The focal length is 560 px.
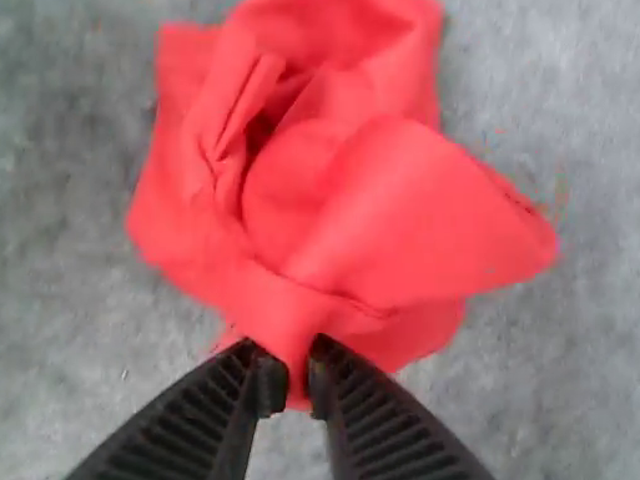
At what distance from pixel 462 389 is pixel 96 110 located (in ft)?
0.689

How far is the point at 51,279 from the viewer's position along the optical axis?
241mm

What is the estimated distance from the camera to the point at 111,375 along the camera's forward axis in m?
0.251

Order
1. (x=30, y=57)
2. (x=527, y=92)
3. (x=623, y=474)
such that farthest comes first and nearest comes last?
(x=623, y=474), (x=527, y=92), (x=30, y=57)

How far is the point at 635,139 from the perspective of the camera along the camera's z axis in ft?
0.882

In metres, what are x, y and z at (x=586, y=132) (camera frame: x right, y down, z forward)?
(0.125, -0.050, 0.265)

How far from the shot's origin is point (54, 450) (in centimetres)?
25.4

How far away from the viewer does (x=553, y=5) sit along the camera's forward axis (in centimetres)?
25.3

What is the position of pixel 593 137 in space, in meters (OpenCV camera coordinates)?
(0.129, -0.048, 0.266)

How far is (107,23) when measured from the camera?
8.99 inches

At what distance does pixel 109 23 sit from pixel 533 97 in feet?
0.607

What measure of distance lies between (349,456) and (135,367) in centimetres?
18.2

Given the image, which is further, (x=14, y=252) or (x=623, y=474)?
(x=623, y=474)

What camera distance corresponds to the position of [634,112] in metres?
0.267

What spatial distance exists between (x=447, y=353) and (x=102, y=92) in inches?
7.61

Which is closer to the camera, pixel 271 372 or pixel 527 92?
pixel 271 372

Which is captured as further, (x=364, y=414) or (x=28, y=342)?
(x=28, y=342)

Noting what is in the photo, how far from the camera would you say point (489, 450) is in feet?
0.932

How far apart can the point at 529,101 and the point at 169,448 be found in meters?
0.227

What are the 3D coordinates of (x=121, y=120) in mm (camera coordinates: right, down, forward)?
(-82, -49, 235)

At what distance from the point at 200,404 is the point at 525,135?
21.1cm

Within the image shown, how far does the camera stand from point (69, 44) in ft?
0.747

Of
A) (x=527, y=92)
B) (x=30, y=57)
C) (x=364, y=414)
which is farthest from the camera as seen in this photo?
(x=527, y=92)
